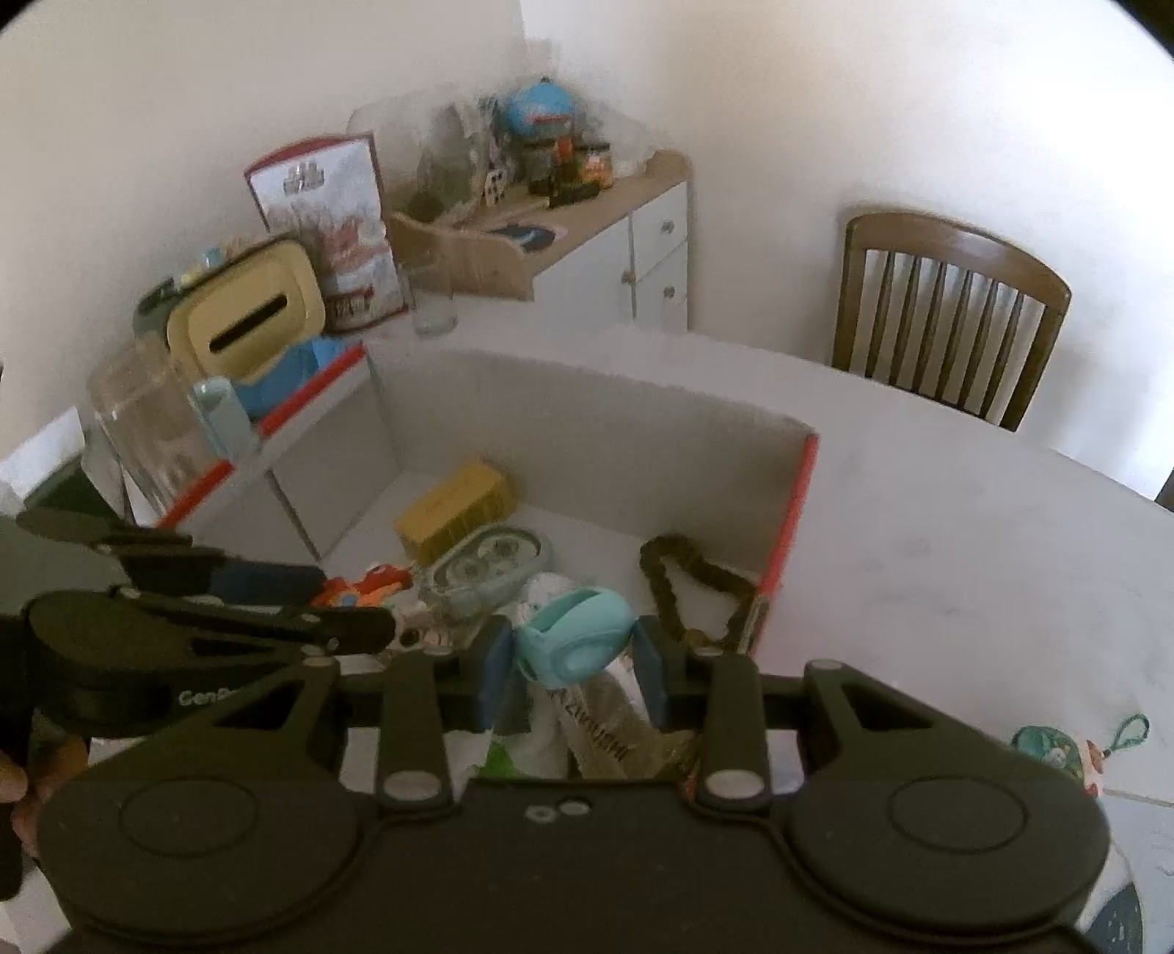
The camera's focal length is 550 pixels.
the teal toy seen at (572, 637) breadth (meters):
0.020
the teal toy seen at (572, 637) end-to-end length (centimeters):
3.1
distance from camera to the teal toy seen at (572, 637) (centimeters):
12.5
